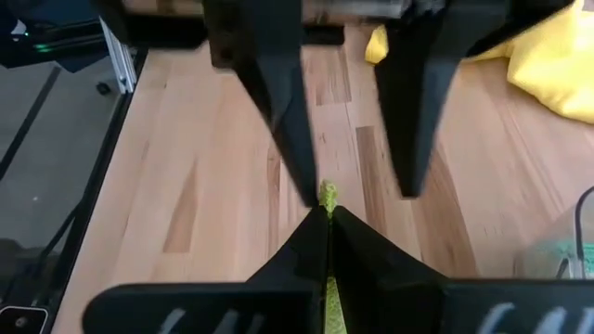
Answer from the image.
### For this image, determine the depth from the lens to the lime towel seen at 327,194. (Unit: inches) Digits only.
4.5

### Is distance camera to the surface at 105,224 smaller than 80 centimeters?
Yes.

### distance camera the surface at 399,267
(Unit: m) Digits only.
0.063

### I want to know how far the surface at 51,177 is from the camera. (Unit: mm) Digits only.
1483

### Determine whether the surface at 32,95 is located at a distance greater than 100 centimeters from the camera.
Yes.

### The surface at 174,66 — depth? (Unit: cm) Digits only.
45.8

